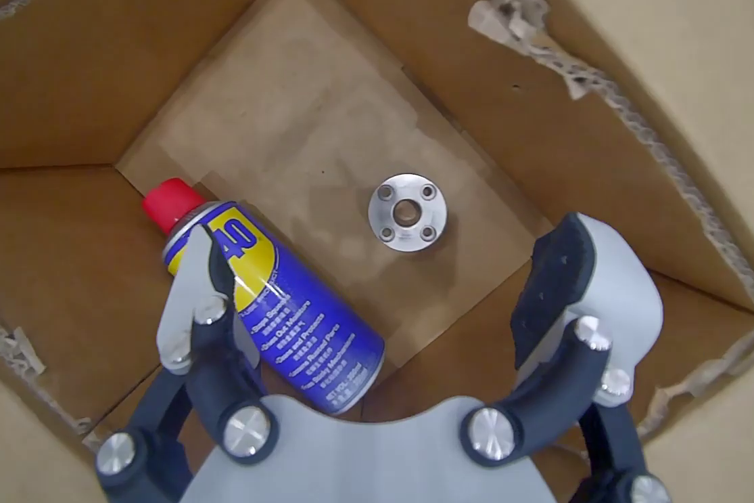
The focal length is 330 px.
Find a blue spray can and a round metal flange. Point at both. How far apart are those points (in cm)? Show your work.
Blue spray can: at (280, 305), depth ≈ 20.5 cm
Round metal flange: at (404, 212), depth ≈ 23.6 cm
Difference in the image plane ≈ 10.0 cm
Depth difference = 23.6 - 20.5 = 3.1 cm
Total distance = √(difference in the image plane² + depth difference²) = √(10.0² + 3.1²) = 10.5 cm
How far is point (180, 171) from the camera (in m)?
0.257
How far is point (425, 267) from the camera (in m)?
0.259
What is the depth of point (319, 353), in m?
0.207
